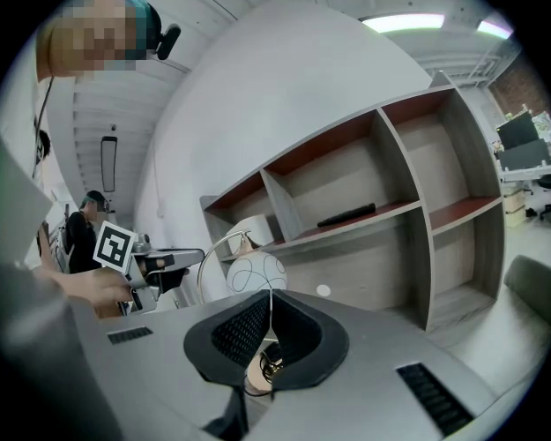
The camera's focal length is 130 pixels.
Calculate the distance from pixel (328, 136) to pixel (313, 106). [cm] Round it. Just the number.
22
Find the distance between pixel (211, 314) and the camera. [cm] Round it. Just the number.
6
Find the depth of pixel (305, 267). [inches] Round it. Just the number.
18
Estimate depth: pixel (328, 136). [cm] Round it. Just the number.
27
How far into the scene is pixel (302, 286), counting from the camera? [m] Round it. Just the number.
0.46
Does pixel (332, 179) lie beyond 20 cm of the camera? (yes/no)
yes
